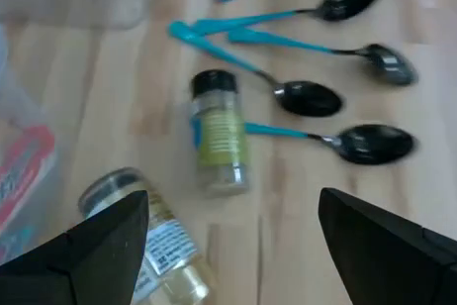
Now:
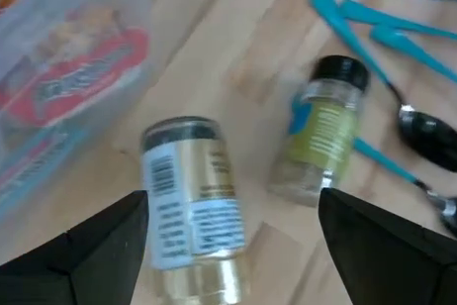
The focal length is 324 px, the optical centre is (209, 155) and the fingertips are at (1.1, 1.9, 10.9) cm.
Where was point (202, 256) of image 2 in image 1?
[165, 274]
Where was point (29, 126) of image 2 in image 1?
out of view
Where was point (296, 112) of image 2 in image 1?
[194, 127]
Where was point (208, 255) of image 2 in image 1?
[169, 271]
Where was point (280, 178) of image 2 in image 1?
[203, 184]
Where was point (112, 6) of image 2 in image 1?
[6, 116]
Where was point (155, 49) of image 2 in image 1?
[60, 132]
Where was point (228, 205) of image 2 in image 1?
[168, 226]
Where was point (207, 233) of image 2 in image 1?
[160, 255]
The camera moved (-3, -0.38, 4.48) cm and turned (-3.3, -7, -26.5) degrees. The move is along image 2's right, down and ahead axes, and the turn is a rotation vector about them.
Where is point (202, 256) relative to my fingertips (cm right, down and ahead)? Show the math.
Match in image 1: (165, 274)
Lens distortion: small
With the camera's turn undone = (165, 274) rotated by (3.3, 7, 26.5) degrees = (161, 230)
Shift in x = 161 - 202 = -41 px
Pixels from centre = 161 - 209 = -48 px
Depth = (focal length * move right - pixels from centre * move ahead) / shift = (324 * (-3) - (-48) * 4.48) / (-41) = (-972 - (-215.04)) / (-41) = -756.96 / (-41) = 18.5 cm
Right of the camera = (x - centre x) * depth / focal length = (202 - 209) * 18.5 / 324 = -0.4 cm
Down from the camera = (y - centre y) * depth / focal length = (256 - 155) * 18.5 / 324 = 5.8 cm
Offset = (right, down, depth) - fingertips = (-0.4, 5.8, 18.5) - (1.1, 1.9, 10.9) = (-1.5, 3.9, 7.6) cm
Is that point where the fingertips would close? no
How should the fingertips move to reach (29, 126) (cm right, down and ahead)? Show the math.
Match in image 1: out of view, so can't triangulate
Estimated depth: about 17.0 cm
Right of the camera = (x - centre x) * depth / focal length = (29 - 209) * 17.0 / 324 = -9.4 cm
Down from the camera = (y - centre y) * depth / focal length = (126 - 155) * 17.0 / 324 = -1.5 cm
Offset = (right, down, depth) - fingertips = (-9.4, -1.5, 17.0) - (1.1, 1.9, 10.9) = (-10.5, -3.4, 6.1) cm
Is that point where the fingertips would close? no
